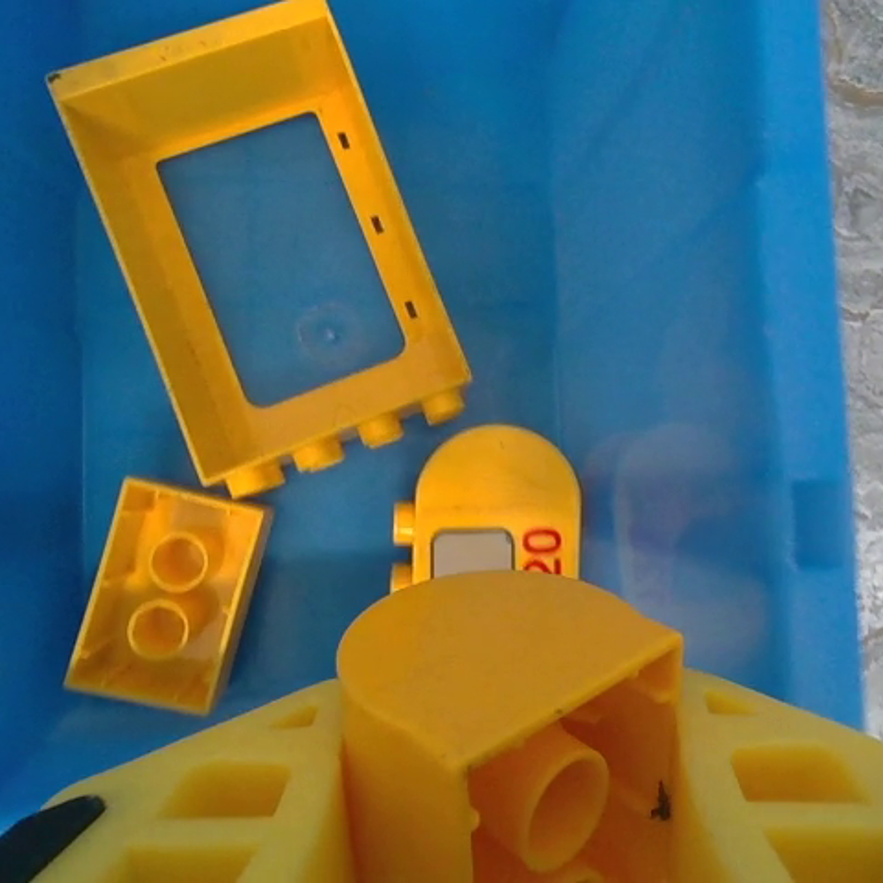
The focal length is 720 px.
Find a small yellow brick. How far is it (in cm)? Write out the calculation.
Position in the image: (166, 593)
Opposite edges: (139, 701), (201, 493)
Apparent size = √((201 - 139)² + (701 - 493)²) = 217 px
Actual size ≈ 4.8 cm
Distance from the camera = focal length × actual size / apparent size = 720 × 4.8 / 217 = 15.9 cm
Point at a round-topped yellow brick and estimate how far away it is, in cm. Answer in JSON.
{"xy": [460, 672], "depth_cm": 7.1}
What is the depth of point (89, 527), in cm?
17.6
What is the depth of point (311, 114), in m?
0.190
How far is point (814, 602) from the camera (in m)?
0.095
